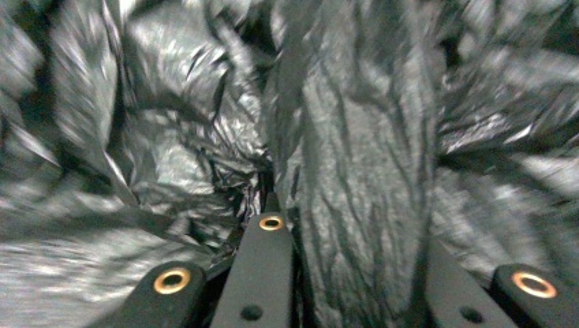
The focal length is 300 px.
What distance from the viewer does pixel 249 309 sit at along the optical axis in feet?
0.177

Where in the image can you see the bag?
(362, 137)
